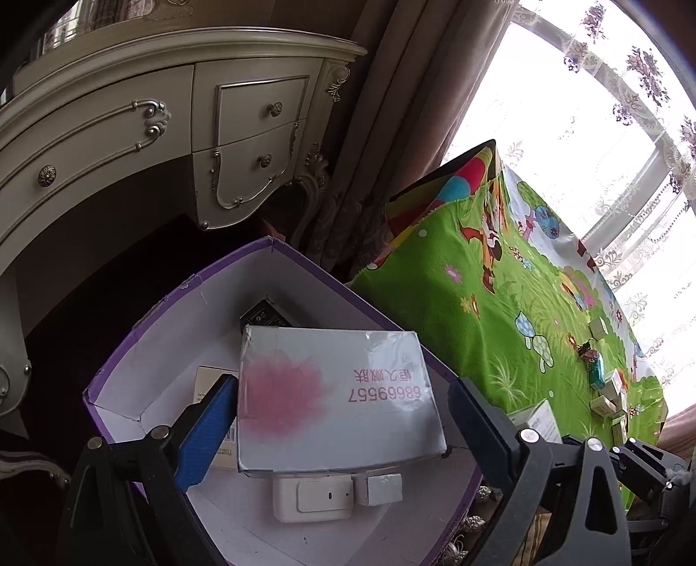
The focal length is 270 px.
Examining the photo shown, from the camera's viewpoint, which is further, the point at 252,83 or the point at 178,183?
the point at 178,183

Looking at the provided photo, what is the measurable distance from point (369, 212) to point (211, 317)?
59.5cm

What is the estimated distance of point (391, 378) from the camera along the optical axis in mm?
107

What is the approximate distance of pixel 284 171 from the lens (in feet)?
1.803

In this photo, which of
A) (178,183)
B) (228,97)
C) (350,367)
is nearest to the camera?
(350,367)

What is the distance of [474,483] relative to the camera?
0.596ft

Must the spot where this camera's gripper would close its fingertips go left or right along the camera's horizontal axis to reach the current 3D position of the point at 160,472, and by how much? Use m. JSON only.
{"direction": "left", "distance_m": 0.048}

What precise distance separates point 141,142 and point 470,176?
461mm

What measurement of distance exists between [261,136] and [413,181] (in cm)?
37.3

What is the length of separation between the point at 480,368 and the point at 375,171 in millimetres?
554

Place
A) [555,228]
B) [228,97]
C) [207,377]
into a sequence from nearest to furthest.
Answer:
[207,377] < [228,97] < [555,228]

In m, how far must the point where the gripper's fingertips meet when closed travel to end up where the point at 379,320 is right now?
0.123

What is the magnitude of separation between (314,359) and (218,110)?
38.9 cm

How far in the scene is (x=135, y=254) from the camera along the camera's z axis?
793mm

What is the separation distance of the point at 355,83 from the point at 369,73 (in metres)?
0.042

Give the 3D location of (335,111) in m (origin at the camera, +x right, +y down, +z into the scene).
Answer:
(-0.018, -0.441, 0.512)

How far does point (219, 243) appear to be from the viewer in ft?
3.190

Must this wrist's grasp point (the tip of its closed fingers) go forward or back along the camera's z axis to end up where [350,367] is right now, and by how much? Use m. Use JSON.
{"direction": "back", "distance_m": 0.024}

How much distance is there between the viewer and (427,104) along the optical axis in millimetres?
432

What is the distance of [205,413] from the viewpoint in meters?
0.079

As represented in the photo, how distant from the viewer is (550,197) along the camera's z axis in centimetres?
57.3

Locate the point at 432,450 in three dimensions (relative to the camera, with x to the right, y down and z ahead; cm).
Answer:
(3.6, 6.0, 9.2)

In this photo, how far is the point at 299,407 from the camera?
3.65 inches

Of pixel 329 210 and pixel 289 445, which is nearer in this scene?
pixel 289 445

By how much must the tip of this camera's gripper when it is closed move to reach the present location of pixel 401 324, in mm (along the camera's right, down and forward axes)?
(58, -11, 133)

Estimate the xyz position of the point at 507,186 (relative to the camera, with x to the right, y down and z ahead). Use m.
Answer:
(0.406, -0.280, 0.527)

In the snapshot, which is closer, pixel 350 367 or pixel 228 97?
pixel 350 367
